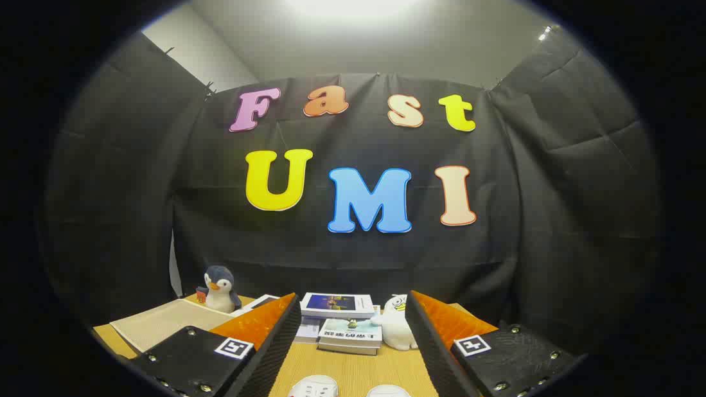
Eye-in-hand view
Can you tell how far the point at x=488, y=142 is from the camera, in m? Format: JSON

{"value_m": 0.898}

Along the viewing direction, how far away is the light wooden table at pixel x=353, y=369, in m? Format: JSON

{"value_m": 0.343}

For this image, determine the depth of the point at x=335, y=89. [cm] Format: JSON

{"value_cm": 101.7}

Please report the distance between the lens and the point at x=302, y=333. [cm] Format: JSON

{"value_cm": 48.6}

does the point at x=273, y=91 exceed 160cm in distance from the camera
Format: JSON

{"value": false}

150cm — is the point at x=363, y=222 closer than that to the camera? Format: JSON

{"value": true}

